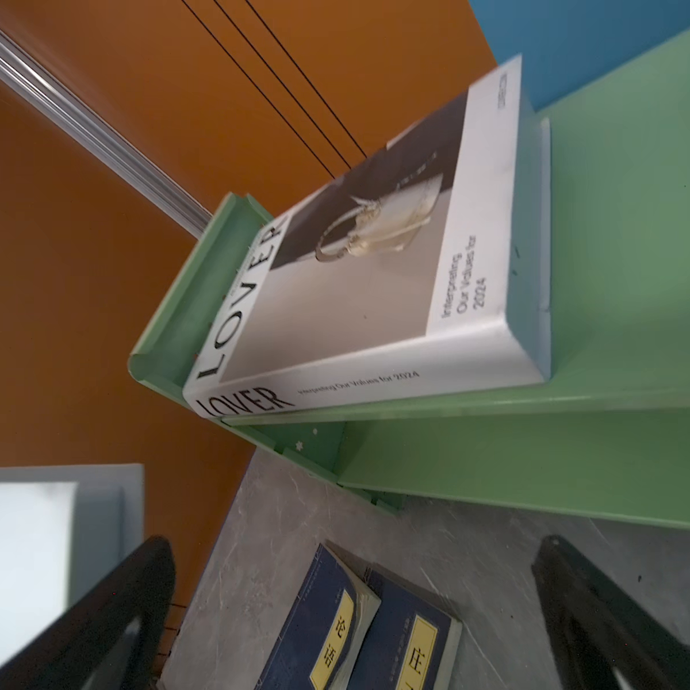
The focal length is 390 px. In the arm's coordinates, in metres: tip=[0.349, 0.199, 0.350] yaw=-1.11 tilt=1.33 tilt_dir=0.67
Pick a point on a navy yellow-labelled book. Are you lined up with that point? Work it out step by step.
Navy yellow-labelled book: at (409, 648)
Where the gripper would land if lowered vertically: (482, 612)
Error right in the image: about -0.201 m
Error up in the image: about 0.038 m (as if seen from straight overhead; perspective puts the point's pixel below the landing spot)
Image right, in the arm's axes = (cos(yaw), sin(yaw)) = (cos(-1.11), sin(-1.11)) = (0.445, -0.896)
Image up, in the arm's axes = (-sin(yaw), cos(yaw)) = (0.896, 0.445)
Move = error right * image right + error up * image up = -0.201 * (0.445, -0.896) + 0.038 * (0.896, 0.445) = (-0.055, 0.197) m
Goal = tip + move = (0.349, 0.199) + (-0.055, 0.197) = (0.294, 0.396) m
Length of the move = sqrt((-0.055)^2 + 0.197^2) = 0.205 m
Lined up (within 0.02 m)? 0.205 >= 0.02, so no
